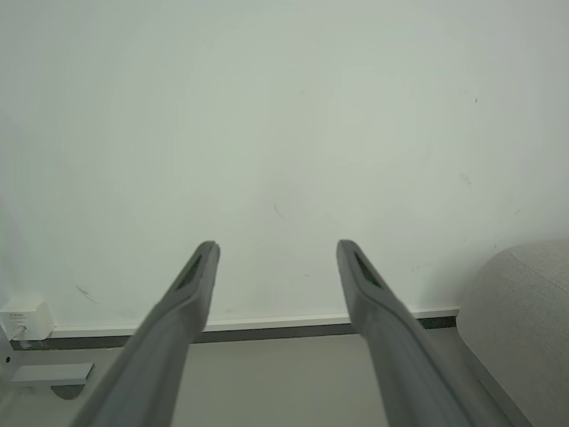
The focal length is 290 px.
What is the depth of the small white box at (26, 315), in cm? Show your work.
True size ≈ 11.3 cm
Endpoints: (18, 296), (36, 340)
Size in pixels = √((36 - 18)² + (340 - 296)²) = 48 px
Depth = focal length × true size / size in pixels = 290 × 11.3 / 48 = 68.3 cm
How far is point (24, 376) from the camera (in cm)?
58.8
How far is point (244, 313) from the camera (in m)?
0.75
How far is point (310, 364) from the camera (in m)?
0.71
